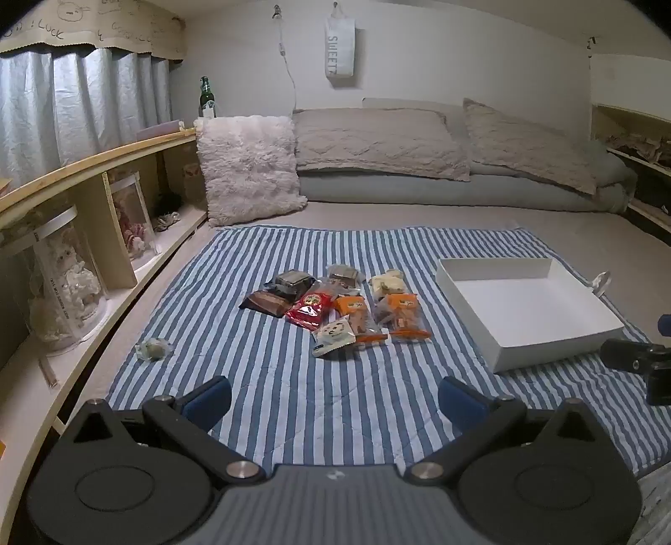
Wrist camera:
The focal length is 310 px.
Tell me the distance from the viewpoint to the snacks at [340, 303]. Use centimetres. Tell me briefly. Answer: 54.2 cm.
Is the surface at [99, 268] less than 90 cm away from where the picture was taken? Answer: Yes
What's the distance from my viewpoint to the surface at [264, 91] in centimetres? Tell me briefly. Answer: Roughly 121.1 cm.
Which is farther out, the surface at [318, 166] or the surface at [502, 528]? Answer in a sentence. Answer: The surface at [318, 166] sits farther back.
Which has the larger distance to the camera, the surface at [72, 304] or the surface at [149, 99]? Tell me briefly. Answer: Looks like the surface at [149, 99].
